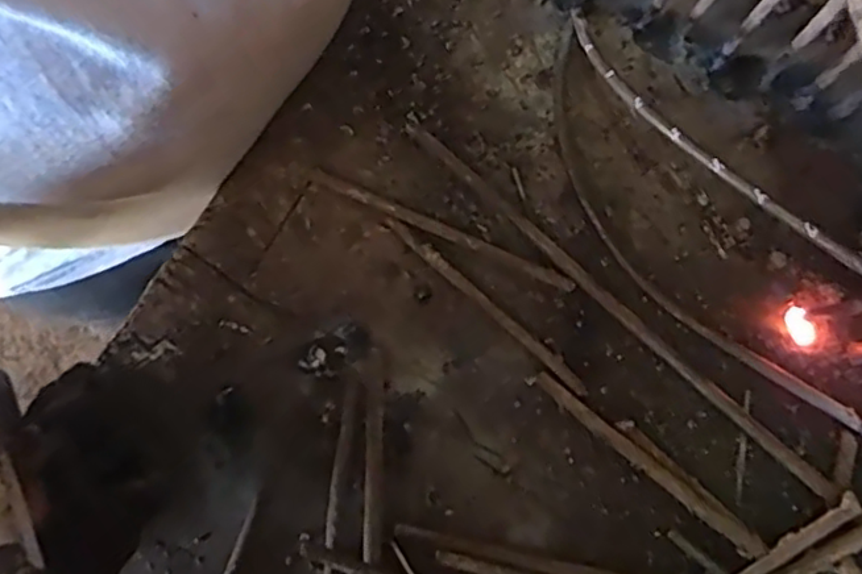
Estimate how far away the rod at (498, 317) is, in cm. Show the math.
Opposite edges: (387, 218), (586, 392)
Real size ≈ 10.6 cm
Size in the image = √((586 - 387)² + (392 - 218)²) = 264 px
Focal length ≈ 760 px
Distance = focal length · real size / size in the image = 760 · 10.6 / 264 = 30.5 cm
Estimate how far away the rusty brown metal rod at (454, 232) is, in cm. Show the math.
Opposite edges: (311, 175), (574, 288)
Real size ≈ 11.8 cm
Size in the image = √((574 - 311)² + (288 - 175)²) = 286 px
Distance = focal length · real size / size in the image = 760 · 11.8 / 286 = 31.4 cm
